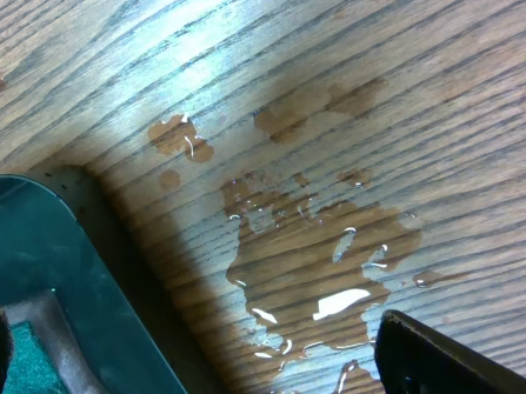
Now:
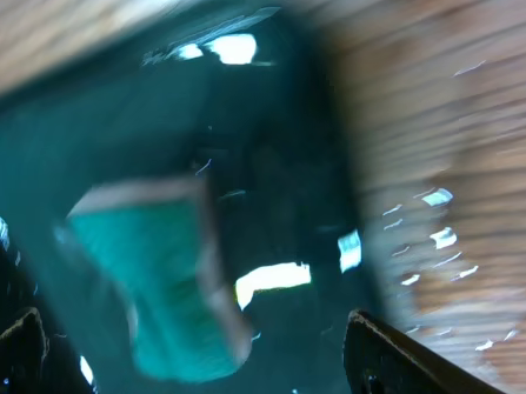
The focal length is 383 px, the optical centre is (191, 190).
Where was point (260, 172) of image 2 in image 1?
[97, 282]
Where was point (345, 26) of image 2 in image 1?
[125, 165]
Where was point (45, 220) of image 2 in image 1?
out of view
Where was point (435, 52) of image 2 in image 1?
[195, 175]
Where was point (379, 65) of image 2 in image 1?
[159, 189]
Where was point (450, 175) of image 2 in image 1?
[240, 264]
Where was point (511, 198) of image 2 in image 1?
[290, 274]
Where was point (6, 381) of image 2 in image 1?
on the gripper
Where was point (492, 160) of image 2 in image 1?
[265, 248]
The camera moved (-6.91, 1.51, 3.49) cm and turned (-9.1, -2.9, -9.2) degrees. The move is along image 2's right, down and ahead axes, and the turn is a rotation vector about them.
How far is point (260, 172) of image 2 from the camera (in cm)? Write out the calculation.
In image 1: (97, 282)
Lens distortion: small
Corrected for the turn = (97, 282) rotated by (9.1, 2.9, 9.2) degrees = (111, 205)
Shift in x = 111 − 260 = -149 px
Pixels from centre = 111 − 191 = -80 px
Depth = (focal length × move right − pixels from centre × move ahead) ÷ shift = (383 × (-6.91) − (-80) × 3.49) ÷ (-149) = (-2646.53 − (-279.2)) ÷ (-149) = -2367.33 ÷ (-149) = 15.9 cm
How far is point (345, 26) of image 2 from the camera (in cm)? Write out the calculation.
In image 1: (125, 165)
Lens distortion: small
Corrected for the turn = (125, 165) rotated by (9.1, 2.9, 9.2) degrees = (153, 94)
Shift in x = 153 − 345 = -192 px
Pixels from centre = 153 − 191 = -38 px
Depth = (focal length × move right − pixels from centre × move ahead) ÷ shift = (383 × (-6.91) − (-38) × 3.49) ÷ (-192) = (-2646.53 − (-132.62)) ÷ (-192) = -2513.91 ÷ (-192) = 13.1 cm
